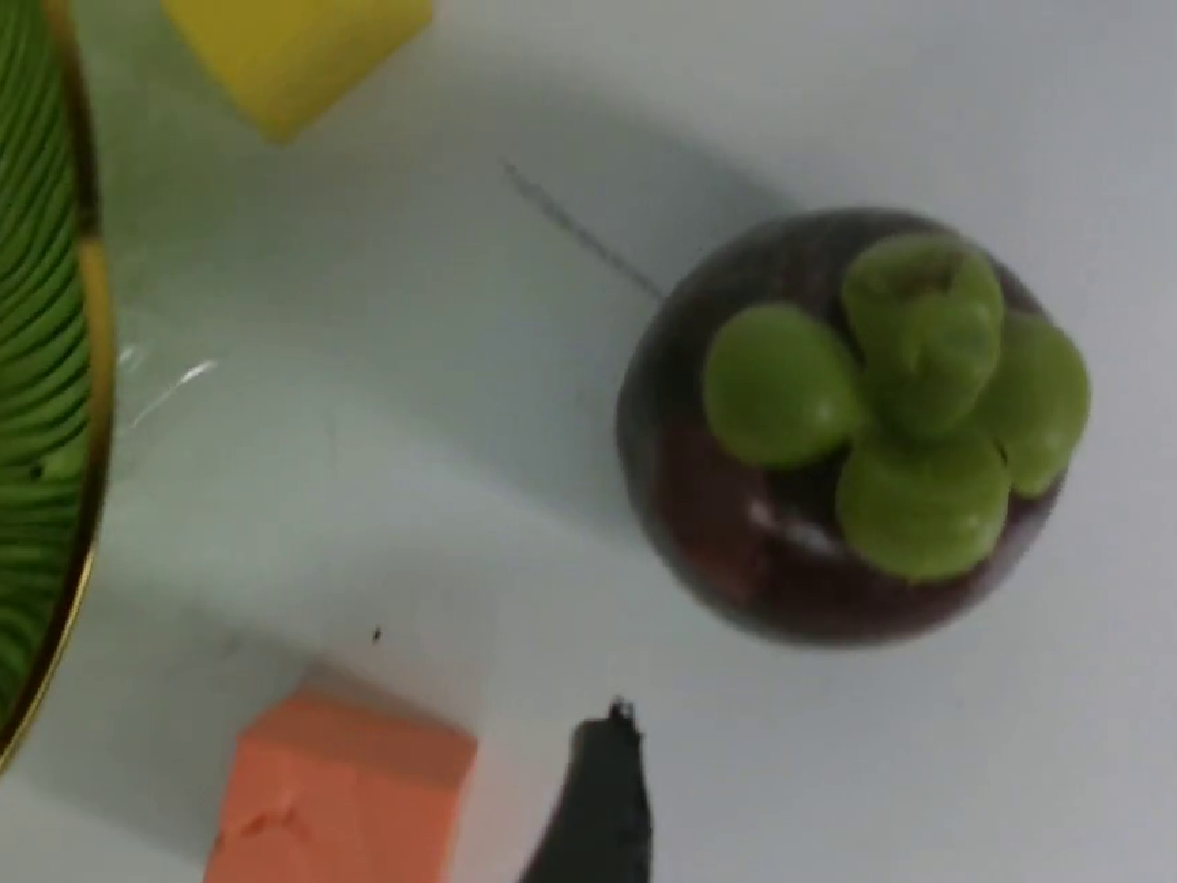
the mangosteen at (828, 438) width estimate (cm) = 6.2
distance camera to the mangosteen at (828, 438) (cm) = 15.9
